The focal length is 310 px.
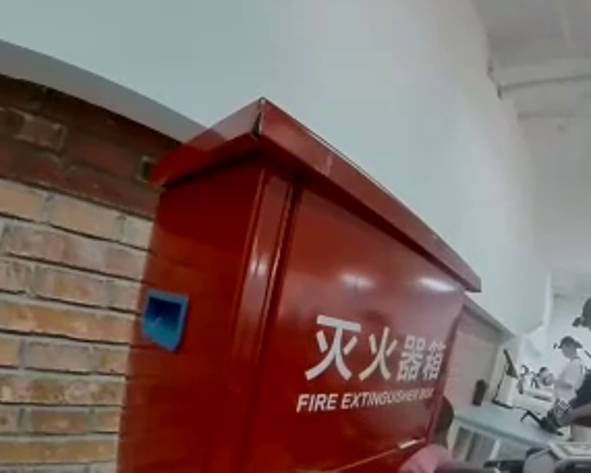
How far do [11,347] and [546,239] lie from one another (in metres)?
3.73

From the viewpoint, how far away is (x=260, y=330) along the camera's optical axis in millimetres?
161

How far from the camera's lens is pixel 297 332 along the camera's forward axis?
17.8 cm

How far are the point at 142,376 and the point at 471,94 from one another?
1723mm

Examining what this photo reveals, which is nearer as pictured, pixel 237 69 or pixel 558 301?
pixel 237 69

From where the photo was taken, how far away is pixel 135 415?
0.21m

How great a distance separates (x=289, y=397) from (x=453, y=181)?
48.13 inches

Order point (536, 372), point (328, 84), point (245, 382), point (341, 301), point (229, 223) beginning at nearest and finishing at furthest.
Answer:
point (245, 382) → point (229, 223) → point (341, 301) → point (328, 84) → point (536, 372)

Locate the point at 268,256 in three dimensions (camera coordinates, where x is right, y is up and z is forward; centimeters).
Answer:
(-1.4, -1.0, 16.8)

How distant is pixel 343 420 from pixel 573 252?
3.42 metres

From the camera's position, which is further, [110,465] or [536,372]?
[536,372]

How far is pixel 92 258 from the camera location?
1.559 feet

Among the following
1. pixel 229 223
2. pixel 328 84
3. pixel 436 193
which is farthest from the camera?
pixel 436 193

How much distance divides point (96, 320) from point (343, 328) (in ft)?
1.52

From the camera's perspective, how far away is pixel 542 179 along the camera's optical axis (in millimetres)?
2607

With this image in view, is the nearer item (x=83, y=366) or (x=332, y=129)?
(x=83, y=366)

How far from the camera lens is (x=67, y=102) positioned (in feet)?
1.50

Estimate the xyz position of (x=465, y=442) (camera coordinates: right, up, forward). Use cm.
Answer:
(154.2, -173.5, 216.2)

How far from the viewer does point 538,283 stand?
2.87 metres

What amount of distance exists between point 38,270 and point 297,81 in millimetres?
572

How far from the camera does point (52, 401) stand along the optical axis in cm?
39.3

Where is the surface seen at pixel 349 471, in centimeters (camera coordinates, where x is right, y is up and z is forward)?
(4.7, -19.3, 21.0)

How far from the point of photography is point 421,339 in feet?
0.94
